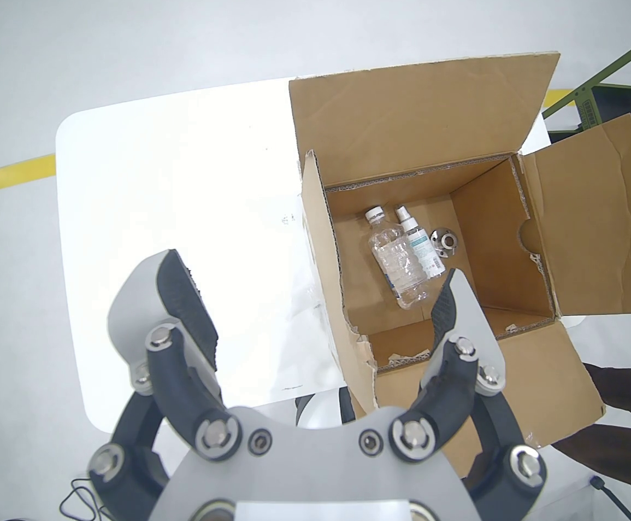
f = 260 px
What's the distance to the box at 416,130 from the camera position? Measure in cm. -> The depth is 29.2 cm.
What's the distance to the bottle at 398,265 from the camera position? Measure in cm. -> The depth is 44.4 cm.
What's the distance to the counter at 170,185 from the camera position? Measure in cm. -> The depth is 47.2 cm.
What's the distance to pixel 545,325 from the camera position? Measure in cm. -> The depth is 32.9 cm.
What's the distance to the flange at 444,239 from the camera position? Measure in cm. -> The depth is 48.0 cm.
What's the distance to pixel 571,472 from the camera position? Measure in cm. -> The depth is 106.7 cm.
